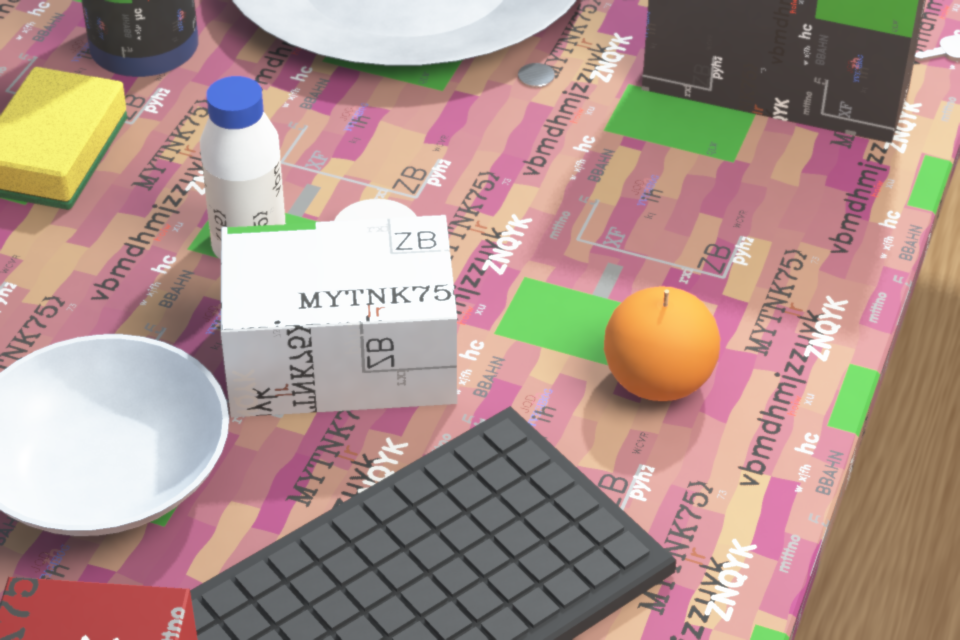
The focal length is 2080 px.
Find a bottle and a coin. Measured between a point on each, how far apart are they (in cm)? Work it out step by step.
Bottle: pixel (240, 159), depth ≈ 112.5 cm
Coin: pixel (536, 75), depth ≈ 130.1 cm
Gap across the image ≈ 17.8 cm
Depth gap = 130.1 - 112.5 = 17.6 cm
Total distance = √(gap across the image² + depth gap²) = √(17.8² + 17.6²) = 25.0 cm
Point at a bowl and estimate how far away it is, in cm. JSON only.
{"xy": [106, 433], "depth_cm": 108.2}
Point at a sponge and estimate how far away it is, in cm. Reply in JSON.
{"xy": [57, 135], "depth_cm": 121.6}
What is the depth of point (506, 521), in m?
1.024
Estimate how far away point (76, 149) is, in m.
1.207
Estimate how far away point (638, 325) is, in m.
1.072
